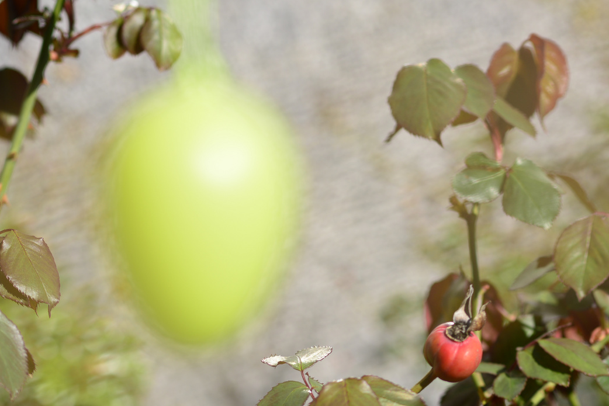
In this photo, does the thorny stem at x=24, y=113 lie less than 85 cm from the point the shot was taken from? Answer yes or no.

Yes.

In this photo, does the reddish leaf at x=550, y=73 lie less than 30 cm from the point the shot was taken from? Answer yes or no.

No.

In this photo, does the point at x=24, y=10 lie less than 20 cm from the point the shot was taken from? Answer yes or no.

No.

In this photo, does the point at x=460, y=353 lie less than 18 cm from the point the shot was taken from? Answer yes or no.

No.

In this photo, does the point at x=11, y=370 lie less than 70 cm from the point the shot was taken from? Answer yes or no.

Yes.

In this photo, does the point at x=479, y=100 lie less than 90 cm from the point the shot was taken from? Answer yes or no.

Yes.

